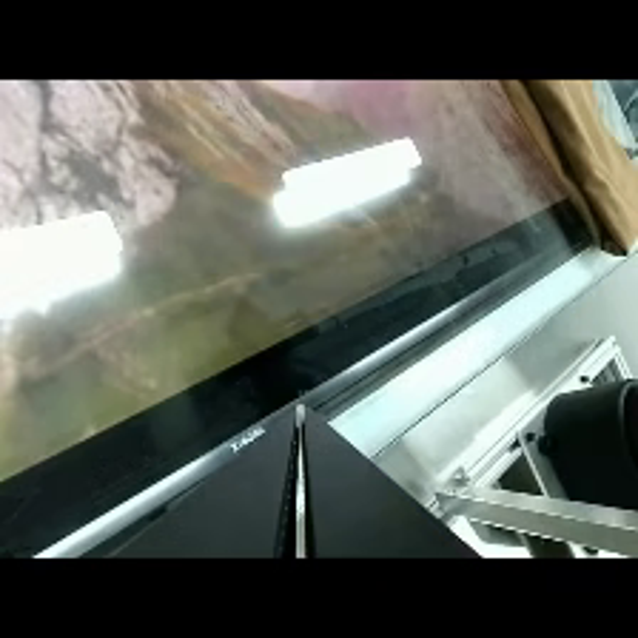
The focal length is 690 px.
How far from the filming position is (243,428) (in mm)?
437

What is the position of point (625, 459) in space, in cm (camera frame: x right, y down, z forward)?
(26.3, 10.5, 54.8)

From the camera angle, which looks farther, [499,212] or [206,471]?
[499,212]

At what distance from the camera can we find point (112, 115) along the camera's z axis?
418 mm

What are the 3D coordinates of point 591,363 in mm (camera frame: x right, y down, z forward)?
(301, 34, 702)

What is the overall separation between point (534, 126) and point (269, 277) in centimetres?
44.5

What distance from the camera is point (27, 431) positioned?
346 mm

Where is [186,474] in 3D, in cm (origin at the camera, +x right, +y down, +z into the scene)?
(-6.6, 8.5, 40.5)

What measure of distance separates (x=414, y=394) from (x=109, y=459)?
255 millimetres

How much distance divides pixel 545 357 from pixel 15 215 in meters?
0.515

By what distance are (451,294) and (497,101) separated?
0.262 metres

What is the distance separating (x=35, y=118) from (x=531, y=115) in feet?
1.845

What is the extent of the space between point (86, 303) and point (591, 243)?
627mm

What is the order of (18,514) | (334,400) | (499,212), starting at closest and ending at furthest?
(18,514)
(334,400)
(499,212)

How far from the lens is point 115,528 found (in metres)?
0.368

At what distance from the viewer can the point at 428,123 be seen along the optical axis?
636 millimetres

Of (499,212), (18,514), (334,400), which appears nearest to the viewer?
(18,514)

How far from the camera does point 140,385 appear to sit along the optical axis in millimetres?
390

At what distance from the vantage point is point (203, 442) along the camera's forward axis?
0.415 meters

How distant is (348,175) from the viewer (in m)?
0.545

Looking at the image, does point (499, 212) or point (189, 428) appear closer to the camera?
point (189, 428)

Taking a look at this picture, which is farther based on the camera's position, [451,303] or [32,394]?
[451,303]

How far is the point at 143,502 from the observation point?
1.258ft
